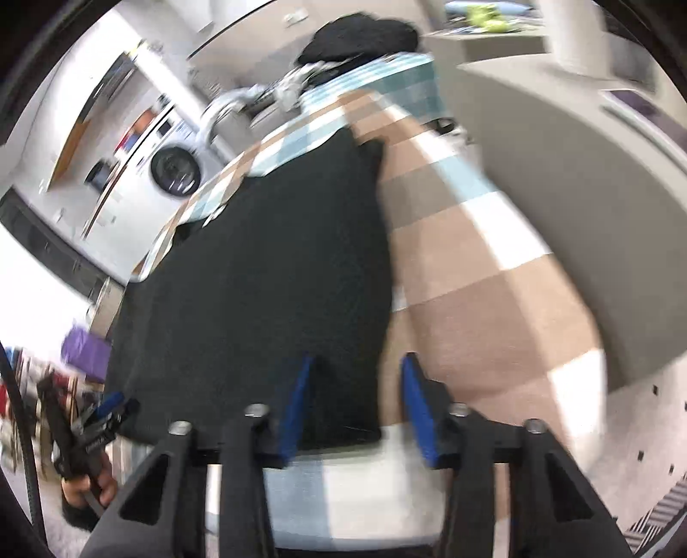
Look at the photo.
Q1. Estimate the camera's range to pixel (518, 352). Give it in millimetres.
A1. The depth is 114 mm.

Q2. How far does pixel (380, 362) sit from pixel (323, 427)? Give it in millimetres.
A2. Estimated: 50 mm.

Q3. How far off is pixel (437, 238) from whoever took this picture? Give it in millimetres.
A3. Estimated at 168 mm.

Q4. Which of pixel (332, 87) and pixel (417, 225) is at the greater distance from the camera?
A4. Pixel (332, 87) sits farther back.

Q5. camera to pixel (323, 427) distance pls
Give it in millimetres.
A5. It's about 129 mm away.

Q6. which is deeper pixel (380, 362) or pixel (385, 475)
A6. That's pixel (380, 362).

